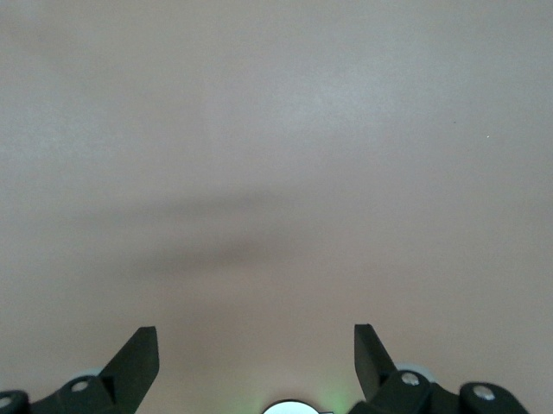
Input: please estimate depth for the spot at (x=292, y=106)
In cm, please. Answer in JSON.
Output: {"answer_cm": 59.7}
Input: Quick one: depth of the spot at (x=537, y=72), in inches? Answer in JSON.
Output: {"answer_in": 22.6}
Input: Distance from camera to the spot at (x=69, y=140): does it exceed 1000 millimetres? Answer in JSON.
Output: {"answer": false}
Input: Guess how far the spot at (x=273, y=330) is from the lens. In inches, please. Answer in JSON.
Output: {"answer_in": 27.1}
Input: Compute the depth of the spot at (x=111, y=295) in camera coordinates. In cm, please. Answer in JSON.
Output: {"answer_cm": 68.3}
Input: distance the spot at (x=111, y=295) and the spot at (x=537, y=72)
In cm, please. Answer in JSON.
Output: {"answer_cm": 89.9}
